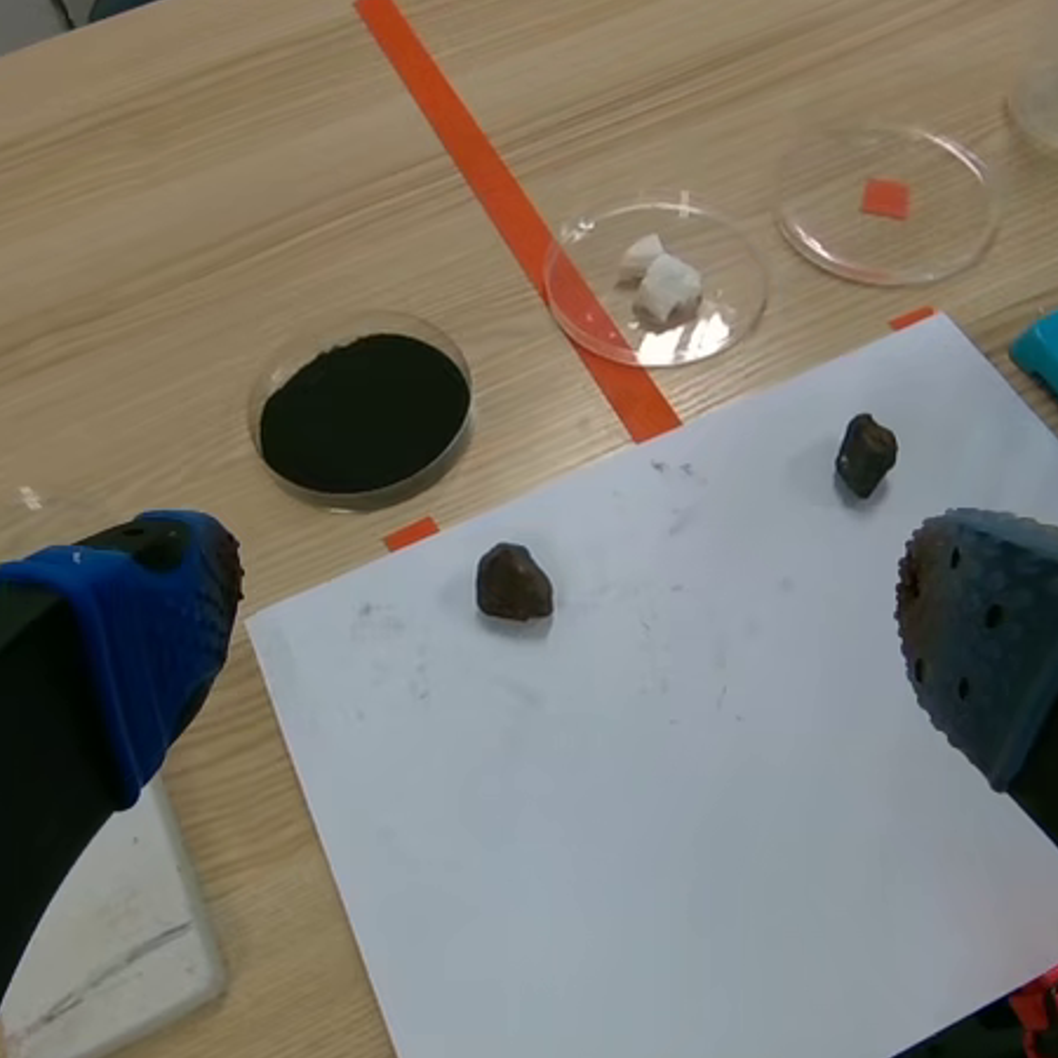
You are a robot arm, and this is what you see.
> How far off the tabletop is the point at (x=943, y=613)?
7.9 inches.
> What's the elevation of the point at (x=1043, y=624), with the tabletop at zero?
8.5 inches.
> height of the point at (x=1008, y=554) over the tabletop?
8.5 inches.
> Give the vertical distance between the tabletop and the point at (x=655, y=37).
0.0 inches.
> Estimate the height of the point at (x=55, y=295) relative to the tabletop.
0.0 inches.
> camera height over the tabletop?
11.8 inches.
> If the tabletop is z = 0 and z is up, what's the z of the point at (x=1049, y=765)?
8.1 inches.
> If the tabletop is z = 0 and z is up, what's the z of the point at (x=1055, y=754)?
8.2 inches.
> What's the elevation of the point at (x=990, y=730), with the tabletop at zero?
7.9 inches.
